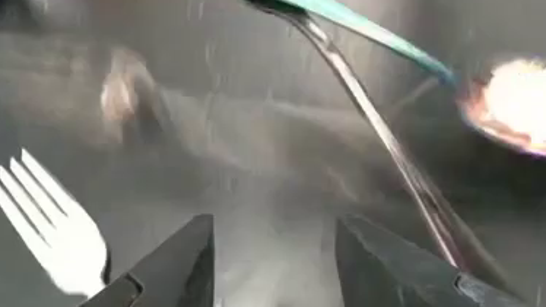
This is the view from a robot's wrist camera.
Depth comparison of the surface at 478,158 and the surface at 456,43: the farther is the surface at 456,43.
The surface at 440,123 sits 17 cm from the camera.
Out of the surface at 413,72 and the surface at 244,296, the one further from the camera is the surface at 413,72.
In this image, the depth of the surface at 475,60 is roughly 19 cm.
